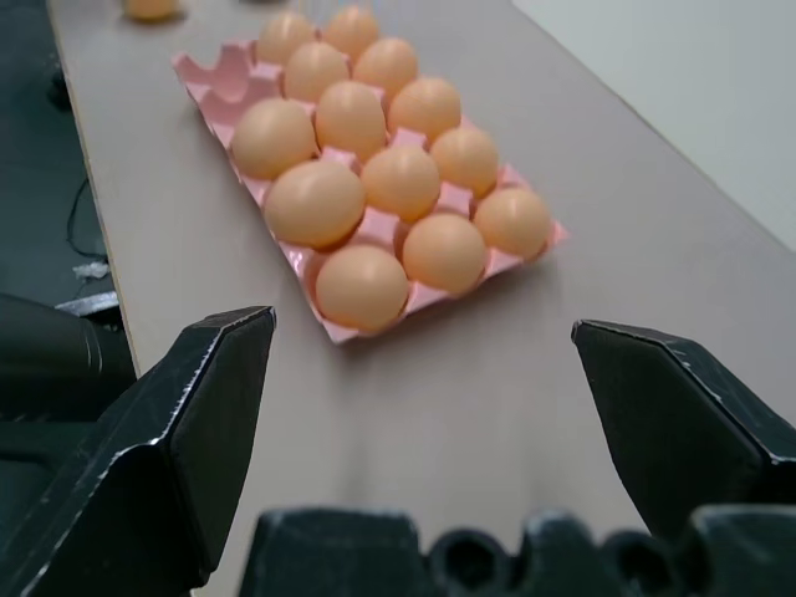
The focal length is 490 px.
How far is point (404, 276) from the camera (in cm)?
21.8
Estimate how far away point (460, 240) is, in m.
0.224
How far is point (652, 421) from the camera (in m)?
0.076
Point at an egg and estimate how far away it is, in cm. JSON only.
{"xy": [314, 205], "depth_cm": 22.3}
